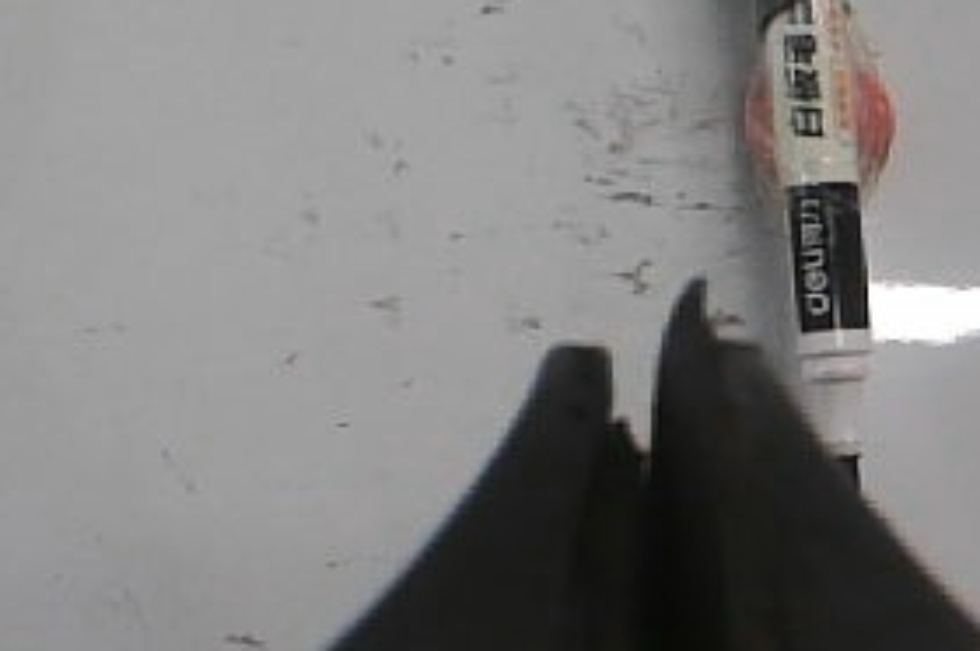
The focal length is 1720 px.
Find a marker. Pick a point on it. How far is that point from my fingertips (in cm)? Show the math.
Where the fingertips would meet: at (658, 572), depth ≈ 11.6 cm
Marker: at (820, 117), depth ≈ 32.8 cm
Ahead = object depth - fingertip depth = 32.8 - 11.6 = 21.2 cm
Right of the fingertips ≈ 3.0 cm
Down from the fingertips ≈ -2.6 cm
Straight-line distance = sqrt(ahead^2 + right^2 + down^2) = sqrt(21.2^2 + 3.0^2 + (-2.6)^2) = 21.6 cm
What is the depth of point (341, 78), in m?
0.356
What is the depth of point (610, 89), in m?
0.356
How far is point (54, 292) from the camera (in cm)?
34.9
